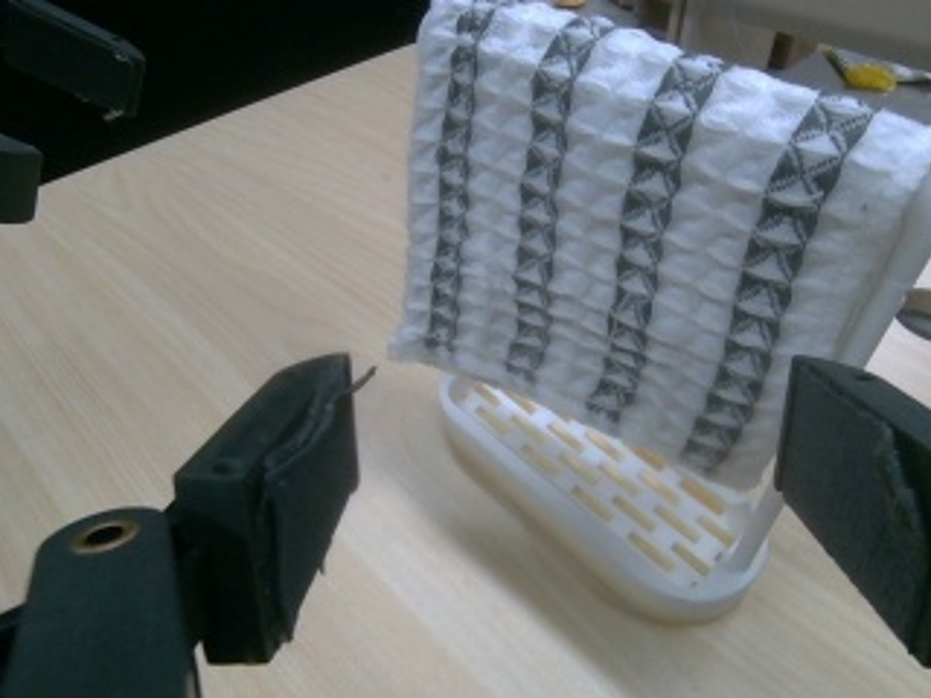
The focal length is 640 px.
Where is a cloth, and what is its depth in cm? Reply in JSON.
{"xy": [661, 196], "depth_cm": 15.8}
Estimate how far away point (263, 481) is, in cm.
6.8
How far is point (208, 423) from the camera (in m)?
0.322
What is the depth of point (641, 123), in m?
0.152
